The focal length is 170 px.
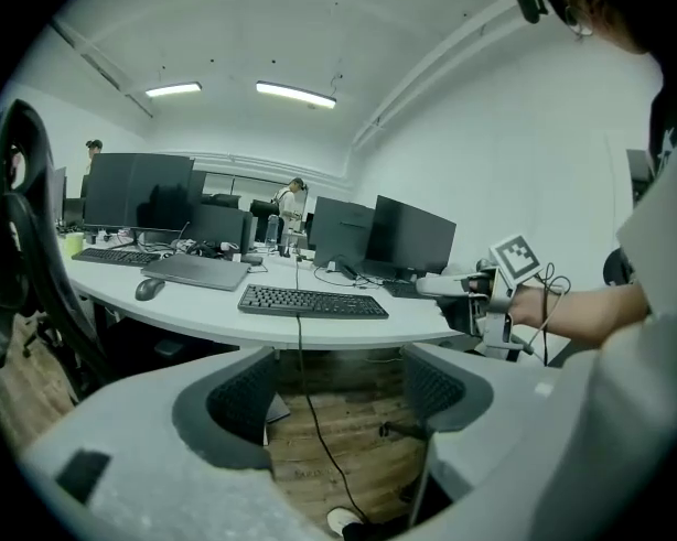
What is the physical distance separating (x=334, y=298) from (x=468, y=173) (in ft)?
5.139

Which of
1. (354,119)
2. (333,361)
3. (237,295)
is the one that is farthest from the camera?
(354,119)

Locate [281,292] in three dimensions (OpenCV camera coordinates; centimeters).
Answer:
(-17.3, 6.8, 49.2)

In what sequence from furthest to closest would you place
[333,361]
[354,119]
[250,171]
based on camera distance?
[250,171] → [354,119] → [333,361]

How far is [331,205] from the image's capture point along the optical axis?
104.3cm

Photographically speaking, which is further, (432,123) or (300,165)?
(300,165)

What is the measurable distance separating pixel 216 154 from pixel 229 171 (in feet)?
1.475

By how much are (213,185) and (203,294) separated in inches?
157.80

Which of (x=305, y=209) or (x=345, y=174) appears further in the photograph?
(x=305, y=209)

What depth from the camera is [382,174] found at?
246.9 cm

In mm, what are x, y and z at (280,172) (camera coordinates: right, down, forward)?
(-1197, -2015, 3026)

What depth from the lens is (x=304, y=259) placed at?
3.233ft

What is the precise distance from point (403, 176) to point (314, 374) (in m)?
2.426

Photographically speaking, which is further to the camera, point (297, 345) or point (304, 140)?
point (304, 140)

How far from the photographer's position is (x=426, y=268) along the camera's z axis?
97.6 cm

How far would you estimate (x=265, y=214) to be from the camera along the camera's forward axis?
5.435 feet

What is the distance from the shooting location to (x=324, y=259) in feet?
3.027

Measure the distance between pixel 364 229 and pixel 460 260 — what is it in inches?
32.81

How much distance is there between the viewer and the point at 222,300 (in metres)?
0.408

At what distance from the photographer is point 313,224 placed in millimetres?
1067

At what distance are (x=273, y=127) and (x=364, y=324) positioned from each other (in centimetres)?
388.8

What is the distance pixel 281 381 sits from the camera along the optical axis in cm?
95.2

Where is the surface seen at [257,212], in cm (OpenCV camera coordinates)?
(-85.6, -61.4, 160.2)
